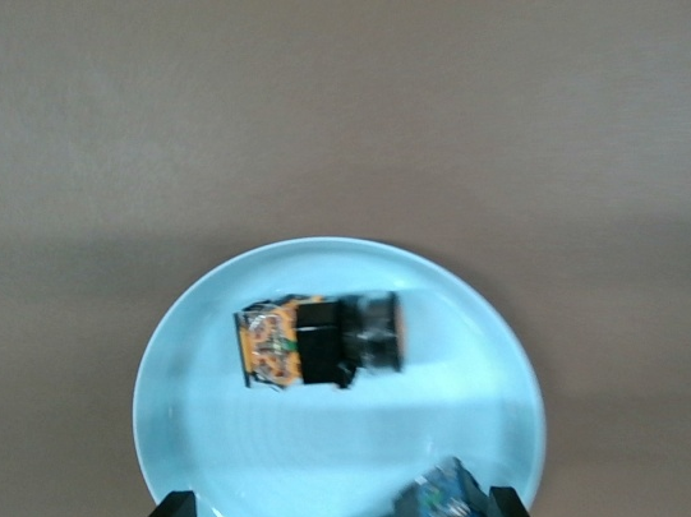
Query: How far do the arm's fingertips sit from the light blue plate @ 291,466?
Result: 9 cm
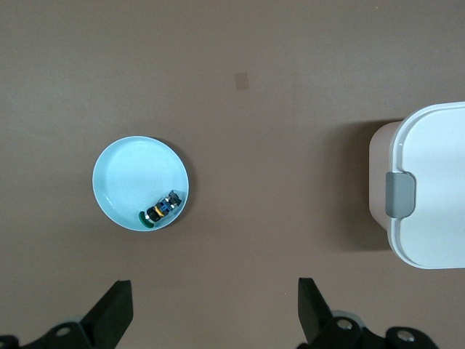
Query: How far do the arm's fingertips sit from the light blue plate @ 138,170?
Result: 43 cm
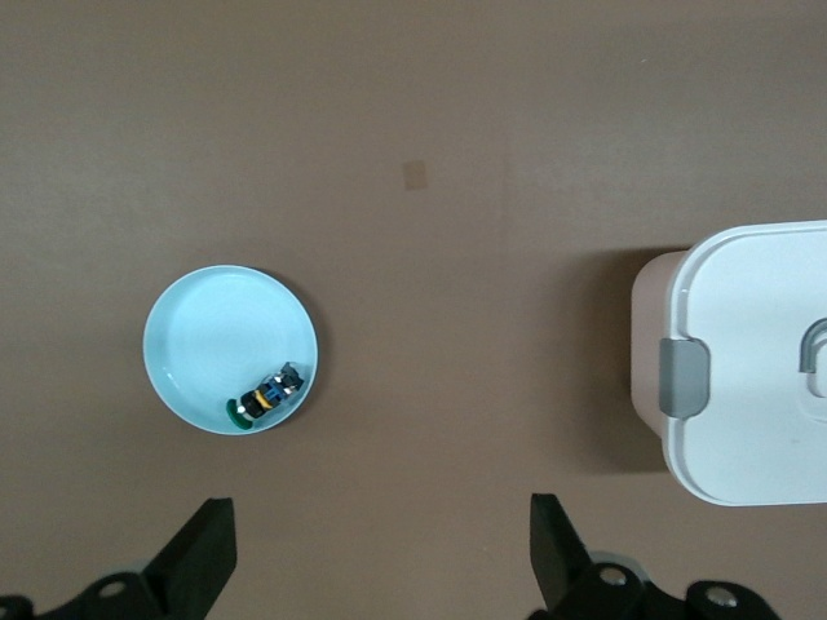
Query: How far do the arm's fingertips sit from the light blue plate @ 225,328?
Result: 43 cm
